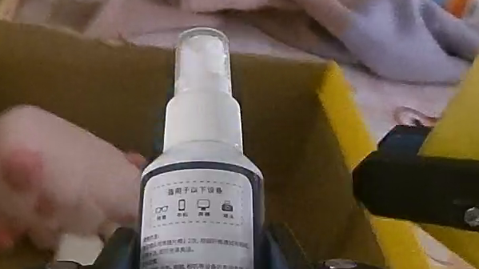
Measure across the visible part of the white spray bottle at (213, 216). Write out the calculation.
Real size ~ 2.8 cm
Edge pixels: (140, 214), (264, 218)
Apparent size = sqrt((264 - 140)**2 + (218 - 214)**2) = 124 px
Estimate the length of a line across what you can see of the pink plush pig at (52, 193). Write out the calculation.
Real size ~ 7.5 cm
Edge pixels: (42, 248), (67, 121)
Apparent size = sqrt((67 - 42)**2 + (248 - 121)**2) = 129 px
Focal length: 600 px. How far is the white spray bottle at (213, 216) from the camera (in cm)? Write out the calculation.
Depth = focal length * real size / apparent size = 600 * 2.8 / 124 = 13.5 cm
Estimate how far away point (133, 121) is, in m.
0.373
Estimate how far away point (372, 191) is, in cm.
16.1
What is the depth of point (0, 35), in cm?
33.3
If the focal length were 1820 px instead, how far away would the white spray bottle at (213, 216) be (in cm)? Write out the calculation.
Depth = focal length * real size / apparent size = 1820 * 2.8 / 124 = 41.1 cm
